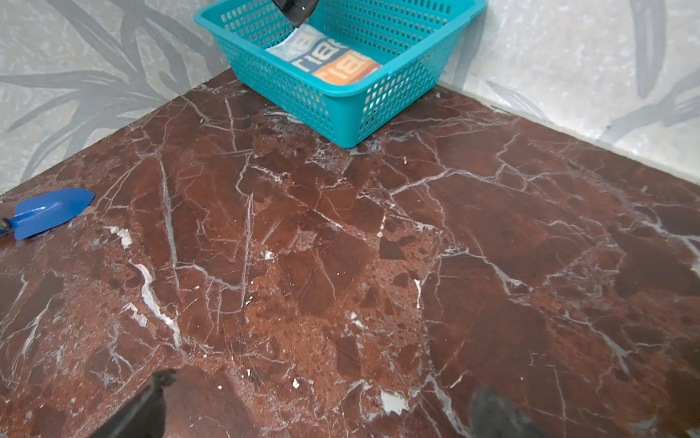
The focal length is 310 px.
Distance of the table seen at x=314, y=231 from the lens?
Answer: approximately 13.3 inches
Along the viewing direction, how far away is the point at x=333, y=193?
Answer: approximately 14.5 inches
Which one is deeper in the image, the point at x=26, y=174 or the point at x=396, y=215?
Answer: the point at x=26, y=174
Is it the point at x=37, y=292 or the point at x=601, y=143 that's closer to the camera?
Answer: the point at x=37, y=292
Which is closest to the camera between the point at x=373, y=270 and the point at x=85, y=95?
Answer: the point at x=373, y=270
